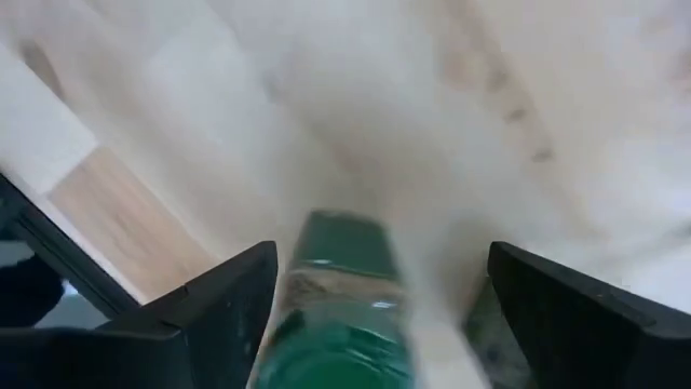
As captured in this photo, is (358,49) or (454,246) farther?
(454,246)

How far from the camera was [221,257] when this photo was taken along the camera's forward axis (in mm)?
199

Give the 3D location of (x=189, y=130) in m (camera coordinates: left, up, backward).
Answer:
(0.085, 0.034, -0.183)

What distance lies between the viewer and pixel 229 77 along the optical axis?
0.18m

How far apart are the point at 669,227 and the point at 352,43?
0.676 ft

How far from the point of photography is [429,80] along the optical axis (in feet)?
0.59

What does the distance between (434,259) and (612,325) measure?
140 millimetres

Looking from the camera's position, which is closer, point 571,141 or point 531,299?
point 531,299

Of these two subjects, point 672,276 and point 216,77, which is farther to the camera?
point 672,276

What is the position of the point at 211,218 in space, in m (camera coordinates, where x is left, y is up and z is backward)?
(0.078, -0.013, -0.194)

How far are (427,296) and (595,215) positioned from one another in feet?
0.35

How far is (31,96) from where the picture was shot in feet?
0.58

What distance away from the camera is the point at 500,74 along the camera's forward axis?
178mm

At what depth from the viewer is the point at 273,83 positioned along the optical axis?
0.18 metres

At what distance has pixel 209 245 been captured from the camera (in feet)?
0.65

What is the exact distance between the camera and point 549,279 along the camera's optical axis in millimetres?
78

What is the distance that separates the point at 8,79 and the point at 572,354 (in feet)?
0.85
